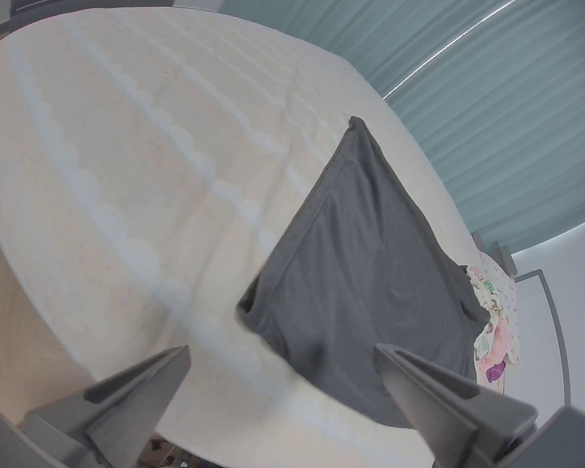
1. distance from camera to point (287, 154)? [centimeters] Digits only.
20.9
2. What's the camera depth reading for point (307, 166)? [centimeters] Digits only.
22.3
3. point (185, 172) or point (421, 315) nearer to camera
point (185, 172)
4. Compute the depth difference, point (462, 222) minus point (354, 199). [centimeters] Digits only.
79.0
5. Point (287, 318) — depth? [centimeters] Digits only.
12.8
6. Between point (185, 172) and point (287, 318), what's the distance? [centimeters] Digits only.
12.1
